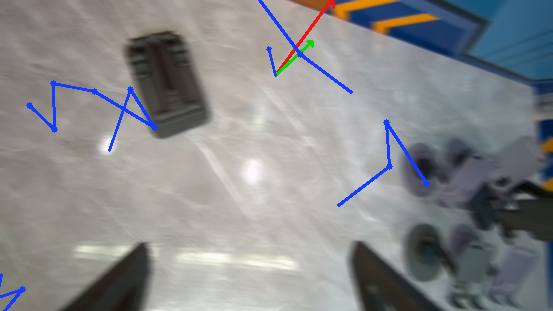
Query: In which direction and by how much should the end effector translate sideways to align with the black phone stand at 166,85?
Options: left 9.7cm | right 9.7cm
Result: left 9.7cm
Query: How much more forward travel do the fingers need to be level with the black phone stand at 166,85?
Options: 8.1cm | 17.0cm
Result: 17.0cm
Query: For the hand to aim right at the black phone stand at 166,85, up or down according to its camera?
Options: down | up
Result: up
